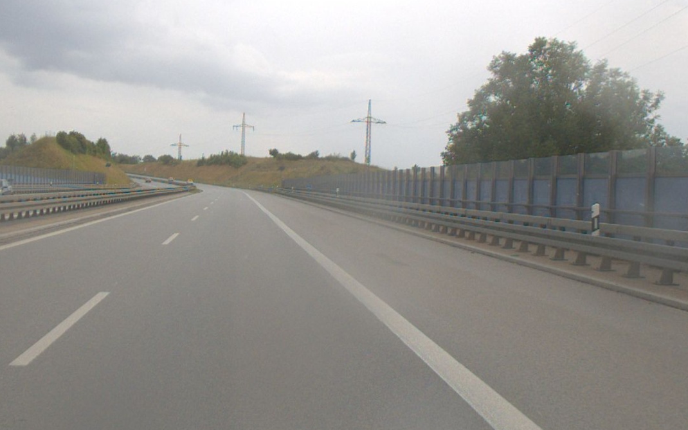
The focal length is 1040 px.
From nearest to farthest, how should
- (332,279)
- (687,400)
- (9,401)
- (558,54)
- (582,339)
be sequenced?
(9,401) → (687,400) → (582,339) → (332,279) → (558,54)

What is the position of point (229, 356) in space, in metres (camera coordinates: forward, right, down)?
(9.21, -1.02, 1.20)

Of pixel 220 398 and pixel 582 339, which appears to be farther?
pixel 582 339

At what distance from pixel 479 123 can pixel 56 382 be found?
42.7 m

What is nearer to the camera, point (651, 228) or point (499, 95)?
point (651, 228)

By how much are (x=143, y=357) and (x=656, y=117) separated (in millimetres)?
37710

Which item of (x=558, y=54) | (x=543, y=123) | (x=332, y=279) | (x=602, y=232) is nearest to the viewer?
(x=332, y=279)

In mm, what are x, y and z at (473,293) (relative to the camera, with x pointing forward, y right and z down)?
(15256, 1862, 1075)

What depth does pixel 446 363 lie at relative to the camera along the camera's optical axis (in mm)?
9142

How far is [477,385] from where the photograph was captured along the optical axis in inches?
321

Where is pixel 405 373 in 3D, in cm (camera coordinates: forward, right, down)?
(865, 50, 124)

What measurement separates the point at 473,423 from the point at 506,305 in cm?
698

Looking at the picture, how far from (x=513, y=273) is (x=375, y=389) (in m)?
11.2

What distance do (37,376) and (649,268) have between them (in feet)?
45.1

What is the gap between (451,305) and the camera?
1375cm

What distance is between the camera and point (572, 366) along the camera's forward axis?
9223mm

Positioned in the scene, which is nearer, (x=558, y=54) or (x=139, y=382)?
(x=139, y=382)

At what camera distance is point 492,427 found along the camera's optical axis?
6756 millimetres

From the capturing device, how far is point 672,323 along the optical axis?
1219cm

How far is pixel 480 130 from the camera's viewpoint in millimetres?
48956

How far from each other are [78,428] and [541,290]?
34.6 ft

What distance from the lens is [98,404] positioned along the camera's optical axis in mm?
7107

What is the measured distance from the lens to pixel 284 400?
7.44 m
